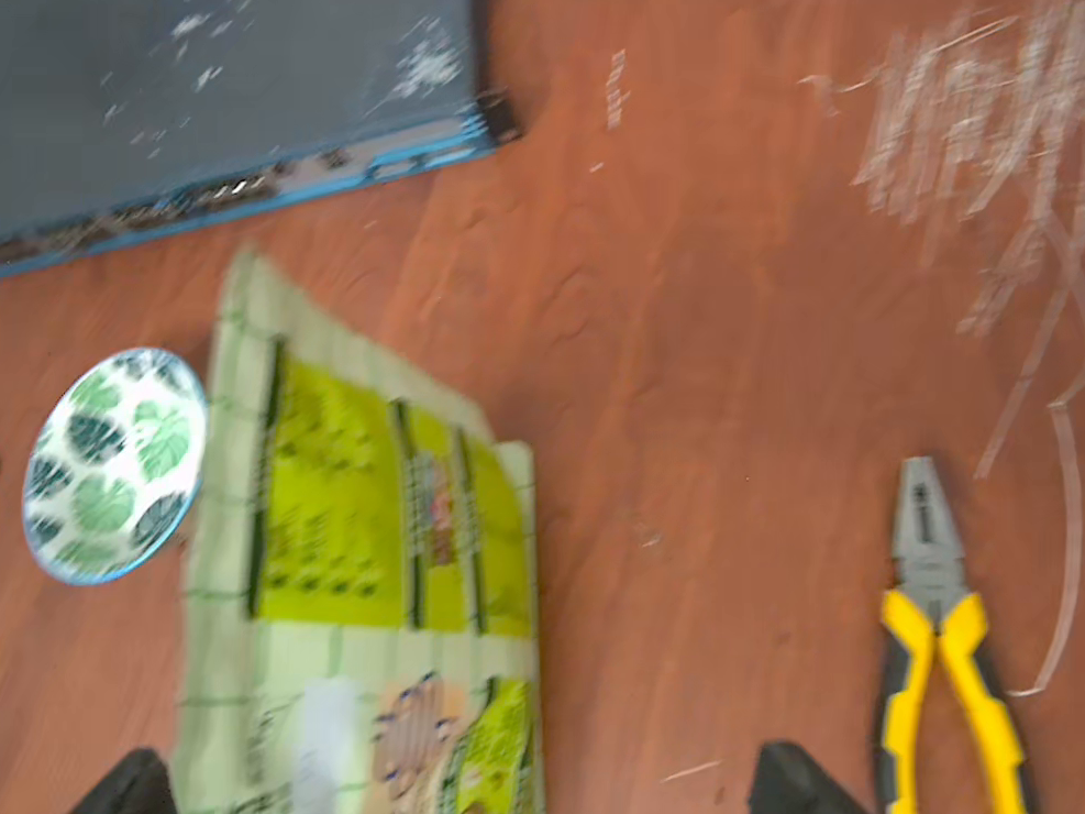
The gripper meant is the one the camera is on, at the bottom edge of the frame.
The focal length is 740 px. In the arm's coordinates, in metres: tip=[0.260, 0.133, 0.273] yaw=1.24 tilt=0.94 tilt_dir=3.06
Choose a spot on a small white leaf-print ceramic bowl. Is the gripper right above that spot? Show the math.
Small white leaf-print ceramic bowl: pixel (120, 444)
Spot straight below the gripper: (670, 757)
Offset right in the picture: about -0.313 m
Offset up in the picture: about 0.159 m
Picture right, in the arm's axes = (cos(yaw), sin(yaw)) = (cos(1.24), sin(1.24)) = (0.325, 0.946)
Picture up, in the arm's axes = (-sin(yaw), cos(yaw)) = (-0.946, 0.325)
Move = offset right * picture right + offset up * picture up = -0.313 * (0.325, 0.946) + 0.159 * (-0.946, 0.325) = (-0.252, -0.244) m
Target = tip + move = (0.260, 0.133) + (-0.252, -0.244) = (0.008, -0.111) m
Distance to move = sqrt((-0.252)^2 + (-0.244)^2) = 0.351 m
Lined up (within 0.02 m)? 0.351 >= 0.02, so no
